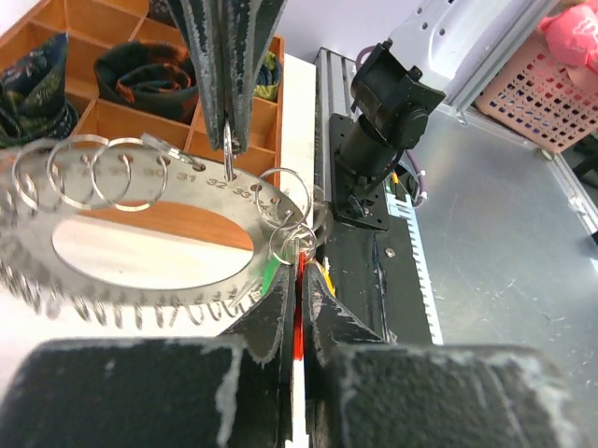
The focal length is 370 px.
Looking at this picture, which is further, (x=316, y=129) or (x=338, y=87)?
(x=338, y=87)

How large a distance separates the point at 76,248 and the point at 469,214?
1.555 feet

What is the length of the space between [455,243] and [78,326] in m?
0.410

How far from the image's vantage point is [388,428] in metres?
0.029

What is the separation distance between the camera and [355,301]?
34.9cm

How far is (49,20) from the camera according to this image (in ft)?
1.230

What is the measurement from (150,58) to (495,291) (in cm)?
45.4

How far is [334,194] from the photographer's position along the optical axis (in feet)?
1.376

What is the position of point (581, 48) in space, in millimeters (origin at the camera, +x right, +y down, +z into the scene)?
(443, -281, 577)

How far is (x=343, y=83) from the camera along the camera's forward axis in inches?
23.94

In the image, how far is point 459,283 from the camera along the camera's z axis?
1.372 ft

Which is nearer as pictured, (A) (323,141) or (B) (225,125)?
(B) (225,125)

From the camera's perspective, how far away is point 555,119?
0.717 meters

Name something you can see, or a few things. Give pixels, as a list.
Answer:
- keyring (122,292)
- yellow tag (324,273)
- green key (269,276)
- red key (299,323)

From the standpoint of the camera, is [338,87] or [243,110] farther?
[338,87]

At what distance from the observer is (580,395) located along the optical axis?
383mm

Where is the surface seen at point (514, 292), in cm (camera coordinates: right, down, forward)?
(25.9, 8.6, 44.6)

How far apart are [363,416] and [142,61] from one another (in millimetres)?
386
